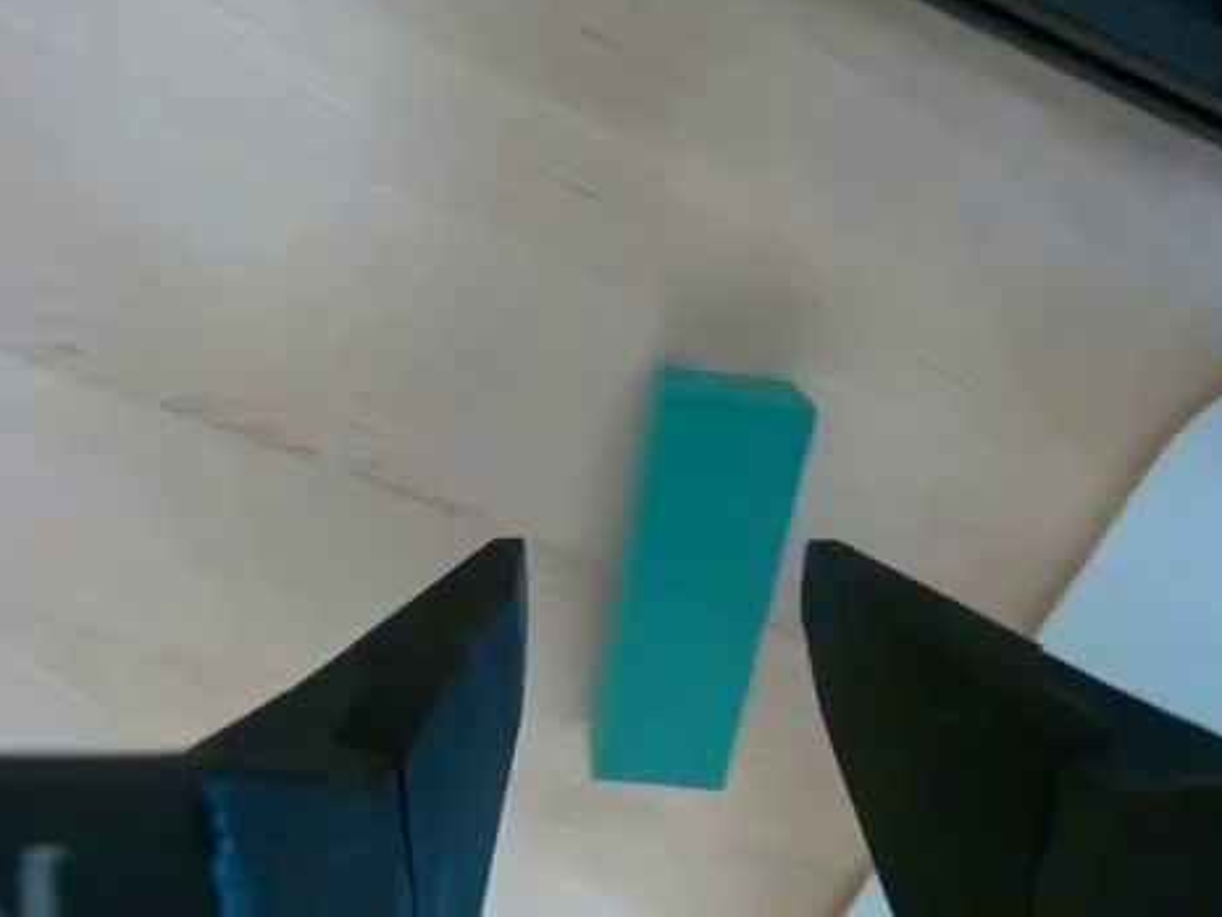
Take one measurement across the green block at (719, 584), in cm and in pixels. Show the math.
Real size ≈ 2.6 cm
Endpoints: (625, 567), (772, 595)
Size in the image = √((772 − 625)² + (595 − 567)²) = 150 px
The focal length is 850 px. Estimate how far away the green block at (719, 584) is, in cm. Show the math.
Distance = focal length × real size / size in the image = 850 × 2.6 / 150 = 14.7 cm
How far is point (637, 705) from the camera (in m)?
0.154
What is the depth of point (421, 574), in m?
0.158
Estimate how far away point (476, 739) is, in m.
0.080
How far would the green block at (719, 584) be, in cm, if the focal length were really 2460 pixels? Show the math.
Distance = focal length × real size / size in the image = 2460 × 2.6 / 150 = 42.6 cm
